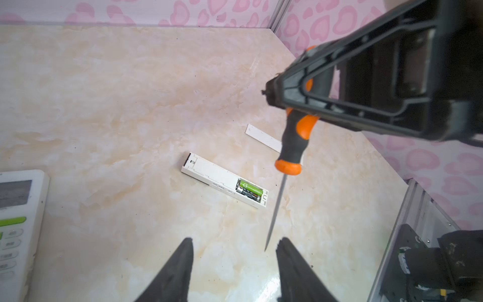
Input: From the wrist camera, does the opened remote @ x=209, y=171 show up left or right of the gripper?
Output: Left
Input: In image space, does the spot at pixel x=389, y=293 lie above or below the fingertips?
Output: Below
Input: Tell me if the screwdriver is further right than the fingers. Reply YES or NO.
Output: YES
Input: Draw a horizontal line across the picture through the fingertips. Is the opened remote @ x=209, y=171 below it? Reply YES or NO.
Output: NO
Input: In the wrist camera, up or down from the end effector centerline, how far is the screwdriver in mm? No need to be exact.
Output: Up: 40 mm
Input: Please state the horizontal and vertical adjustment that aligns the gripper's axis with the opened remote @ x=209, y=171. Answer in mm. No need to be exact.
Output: Left: 39 mm and down: 63 mm
